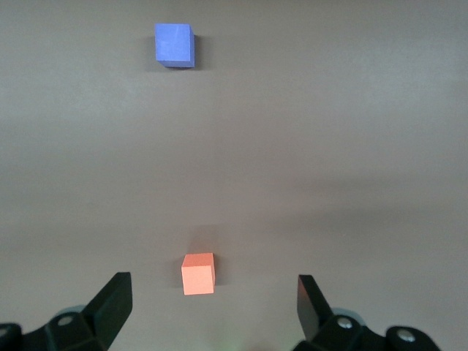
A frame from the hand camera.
If objects were handed over in order from the top of the image to the bottom, which of the orange block located at <199, 265> or the blue block located at <174, 38> would be handed over first?

the blue block

A curtain is raised over the photo from its bottom edge. Which of the orange block located at <199, 265> or the blue block located at <174, 38> gets covered first?

the orange block

